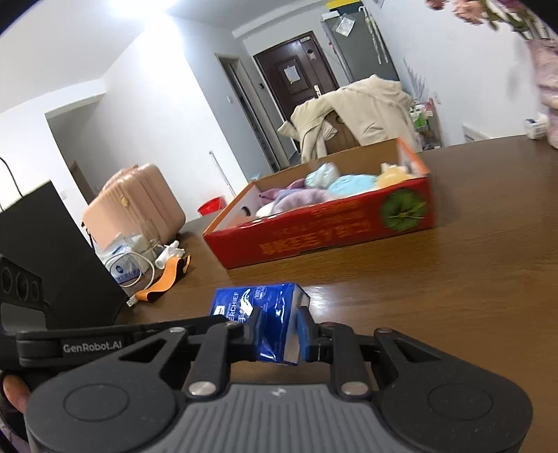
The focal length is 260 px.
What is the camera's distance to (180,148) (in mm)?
2739

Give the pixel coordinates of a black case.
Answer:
(52,251)

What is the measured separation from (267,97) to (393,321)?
4585mm

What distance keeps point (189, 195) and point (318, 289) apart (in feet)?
10.419

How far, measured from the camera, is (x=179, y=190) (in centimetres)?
310.4

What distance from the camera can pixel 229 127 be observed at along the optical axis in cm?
266.5

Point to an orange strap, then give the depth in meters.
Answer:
(164, 282), 0.461 meters

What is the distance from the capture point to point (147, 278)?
1.797 feet

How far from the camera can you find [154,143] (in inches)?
108.52

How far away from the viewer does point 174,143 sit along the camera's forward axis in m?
2.711

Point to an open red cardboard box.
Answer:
[331,233]

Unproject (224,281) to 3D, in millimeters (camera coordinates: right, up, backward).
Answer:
(-84, -43, -385)

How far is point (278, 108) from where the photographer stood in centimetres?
412.2

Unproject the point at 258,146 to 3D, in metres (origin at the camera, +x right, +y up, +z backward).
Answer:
(-0.300, 1.408, -3.266)

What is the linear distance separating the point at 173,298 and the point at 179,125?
280.0 centimetres

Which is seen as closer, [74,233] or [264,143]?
[74,233]

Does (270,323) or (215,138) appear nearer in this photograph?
(270,323)

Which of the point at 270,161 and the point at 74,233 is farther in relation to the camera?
the point at 270,161

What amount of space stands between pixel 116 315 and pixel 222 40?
4.067 metres

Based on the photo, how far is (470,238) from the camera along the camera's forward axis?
0.766 ft
